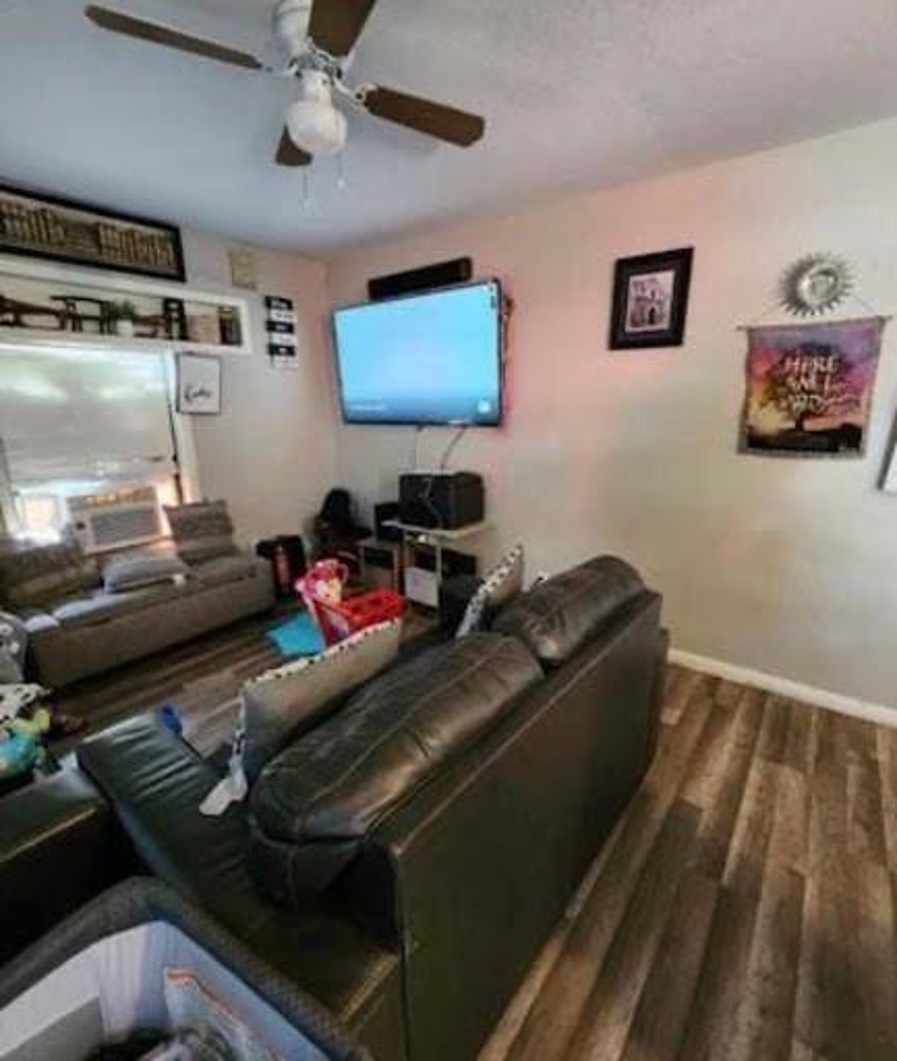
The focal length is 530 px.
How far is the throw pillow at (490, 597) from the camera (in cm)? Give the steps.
Opposite edges: (524, 558), (456, 636)
Actual size ~ 32.9 cm
Apparent size = sqrt((524 - 456)**2 + (636 - 558)**2) = 103 px
Distance from the camera = focal length * actual size / apparent size = 530 * 32.9 / 103 = 169.3 cm
